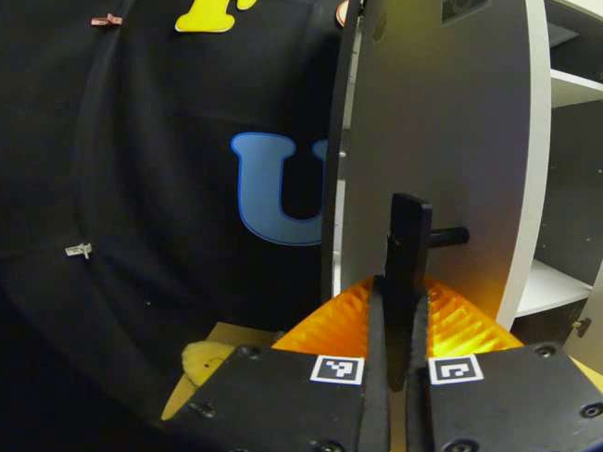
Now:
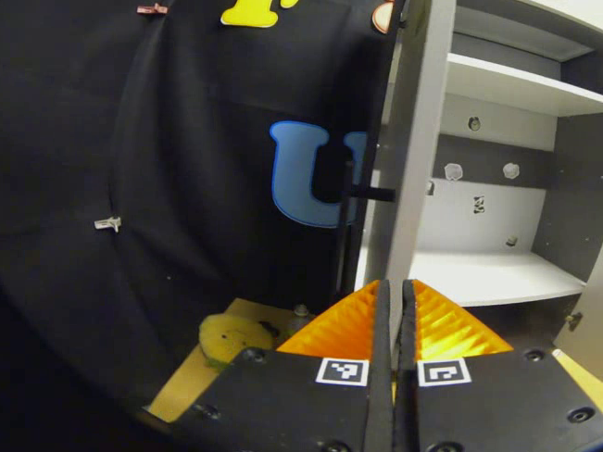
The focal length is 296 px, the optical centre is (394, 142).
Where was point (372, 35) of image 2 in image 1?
[335, 33]
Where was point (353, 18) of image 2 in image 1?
[315, 17]
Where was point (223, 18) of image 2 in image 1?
[178, 25]
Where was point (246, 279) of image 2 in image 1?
[225, 303]
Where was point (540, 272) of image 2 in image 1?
[541, 279]
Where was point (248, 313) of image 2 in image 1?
[230, 338]
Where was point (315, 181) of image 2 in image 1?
[284, 196]
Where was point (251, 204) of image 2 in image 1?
[219, 224]
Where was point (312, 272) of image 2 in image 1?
[291, 294]
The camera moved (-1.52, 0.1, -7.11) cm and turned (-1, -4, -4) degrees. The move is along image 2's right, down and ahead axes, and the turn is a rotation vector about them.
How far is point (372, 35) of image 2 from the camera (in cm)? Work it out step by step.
In image 1: (335, 33)
Lens distortion: too large to triangulate
Depth ≈ 78.3 cm
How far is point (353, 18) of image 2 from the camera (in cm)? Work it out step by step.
In image 1: (315, 17)
Lens distortion: too large to triangulate
Depth ≈ 77.4 cm
